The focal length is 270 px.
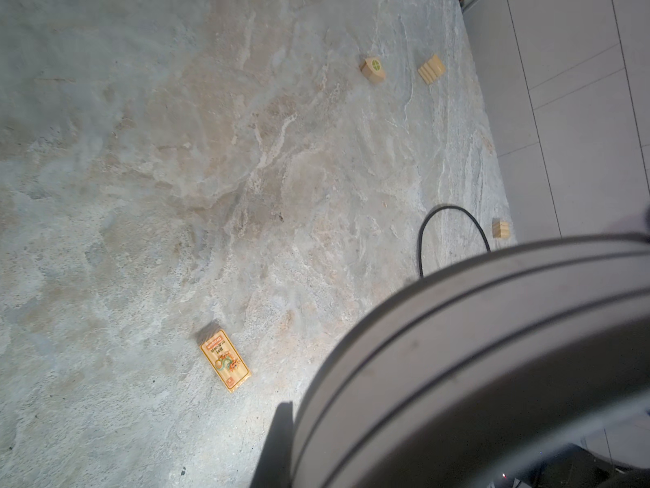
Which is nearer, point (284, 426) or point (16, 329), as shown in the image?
point (284, 426)

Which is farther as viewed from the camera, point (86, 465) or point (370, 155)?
point (370, 155)

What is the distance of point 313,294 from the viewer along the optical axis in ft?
1.163

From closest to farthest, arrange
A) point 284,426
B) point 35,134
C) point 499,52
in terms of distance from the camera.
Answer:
point 284,426 < point 35,134 < point 499,52

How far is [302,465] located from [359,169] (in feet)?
1.283

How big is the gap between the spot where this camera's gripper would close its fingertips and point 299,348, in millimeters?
257

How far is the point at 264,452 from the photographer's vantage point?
69 millimetres

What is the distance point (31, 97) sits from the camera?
22.1cm

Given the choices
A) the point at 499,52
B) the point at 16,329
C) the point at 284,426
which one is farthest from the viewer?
the point at 499,52

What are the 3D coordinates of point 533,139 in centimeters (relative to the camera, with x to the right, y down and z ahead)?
(42.4, -19.9, 63.1)

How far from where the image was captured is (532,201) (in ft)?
2.171

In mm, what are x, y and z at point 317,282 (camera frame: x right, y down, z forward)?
(-12, 50, 360)

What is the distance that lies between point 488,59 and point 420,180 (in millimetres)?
365

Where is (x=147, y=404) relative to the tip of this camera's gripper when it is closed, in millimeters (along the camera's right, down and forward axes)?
(-163, 91, 152)

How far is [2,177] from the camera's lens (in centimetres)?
20.4

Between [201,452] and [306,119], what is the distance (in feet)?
1.285

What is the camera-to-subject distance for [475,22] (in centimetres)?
64.8

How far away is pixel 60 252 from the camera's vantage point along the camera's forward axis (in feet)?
0.718

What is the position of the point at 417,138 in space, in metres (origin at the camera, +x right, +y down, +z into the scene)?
(0.153, -0.165, 0.495)

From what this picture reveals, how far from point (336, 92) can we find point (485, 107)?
442 millimetres

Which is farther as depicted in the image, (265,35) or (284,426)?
(265,35)

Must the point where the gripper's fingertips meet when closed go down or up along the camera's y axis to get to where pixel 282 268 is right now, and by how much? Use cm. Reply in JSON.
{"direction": "up", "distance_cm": 2.6}

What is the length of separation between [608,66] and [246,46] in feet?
1.966

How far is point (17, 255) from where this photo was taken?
0.203 meters

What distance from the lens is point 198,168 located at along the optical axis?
0.293 meters

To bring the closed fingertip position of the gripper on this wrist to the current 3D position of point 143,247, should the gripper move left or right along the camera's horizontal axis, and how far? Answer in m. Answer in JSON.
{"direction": "left", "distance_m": 0.172}

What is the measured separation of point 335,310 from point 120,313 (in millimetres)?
249
